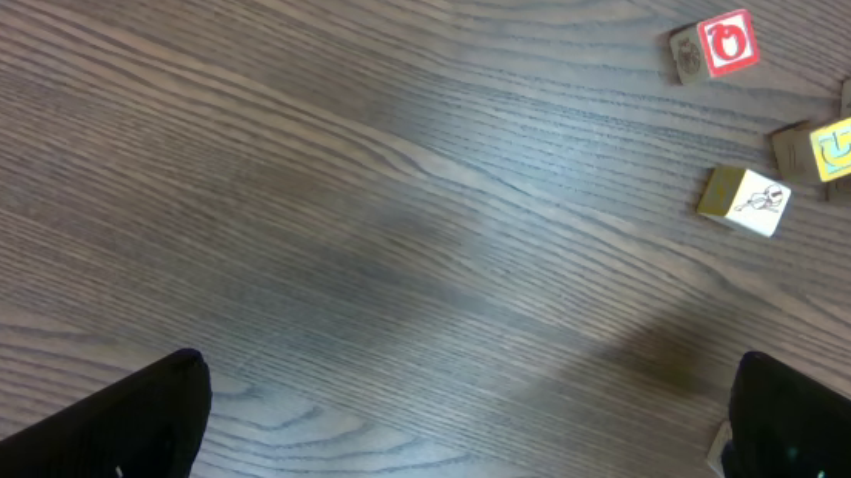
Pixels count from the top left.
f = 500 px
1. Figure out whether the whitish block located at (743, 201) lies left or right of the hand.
right
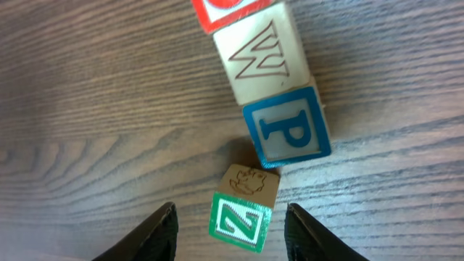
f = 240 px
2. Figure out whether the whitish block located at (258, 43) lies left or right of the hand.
right
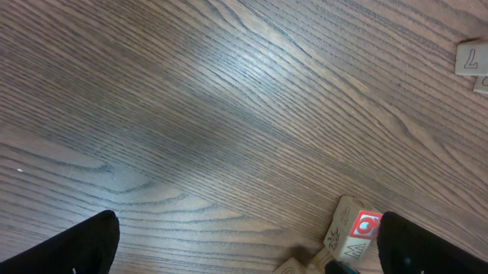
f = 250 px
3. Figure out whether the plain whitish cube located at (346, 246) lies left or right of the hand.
right
